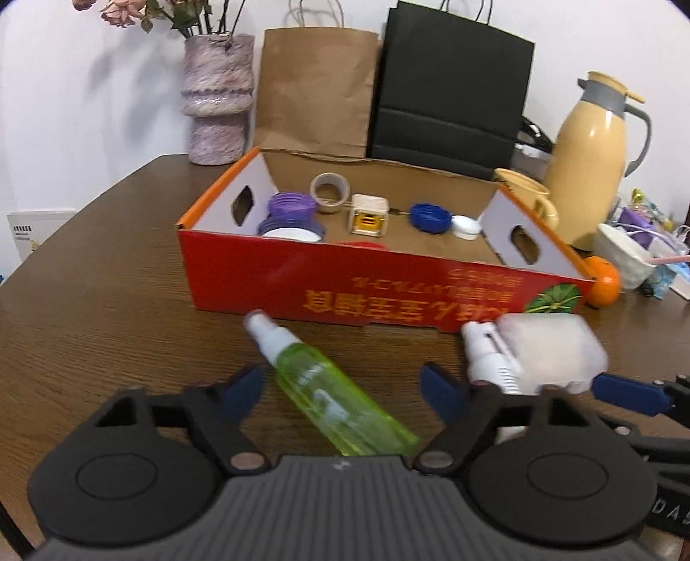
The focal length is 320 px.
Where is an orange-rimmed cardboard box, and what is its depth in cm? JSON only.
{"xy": [442, 281], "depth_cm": 21.0}
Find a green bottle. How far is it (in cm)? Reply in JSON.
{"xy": [348, 417], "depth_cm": 15.0}
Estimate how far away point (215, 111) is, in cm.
44.4
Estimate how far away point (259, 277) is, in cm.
20.8
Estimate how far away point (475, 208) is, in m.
0.413
